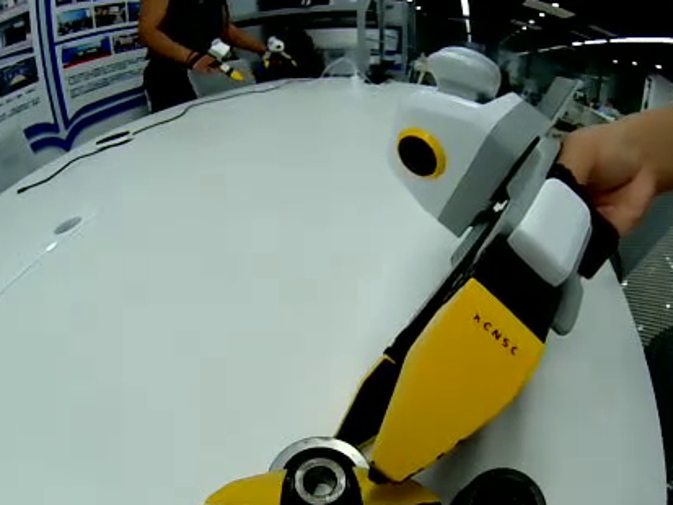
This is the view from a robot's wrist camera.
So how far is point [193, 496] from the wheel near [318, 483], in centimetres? 5.7
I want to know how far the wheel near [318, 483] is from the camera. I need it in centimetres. 11.5
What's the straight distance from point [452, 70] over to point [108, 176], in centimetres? 54.2
